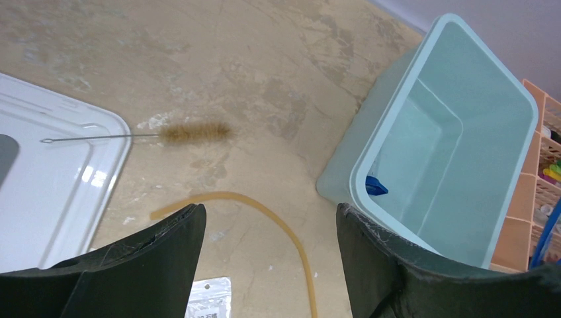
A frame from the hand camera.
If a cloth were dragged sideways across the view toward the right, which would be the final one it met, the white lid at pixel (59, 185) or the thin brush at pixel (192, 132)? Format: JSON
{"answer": "the thin brush"}
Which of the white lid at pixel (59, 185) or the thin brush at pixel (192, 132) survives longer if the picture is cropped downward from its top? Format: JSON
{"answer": "the white lid"}
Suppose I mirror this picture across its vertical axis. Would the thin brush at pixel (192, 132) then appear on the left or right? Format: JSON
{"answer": "right"}
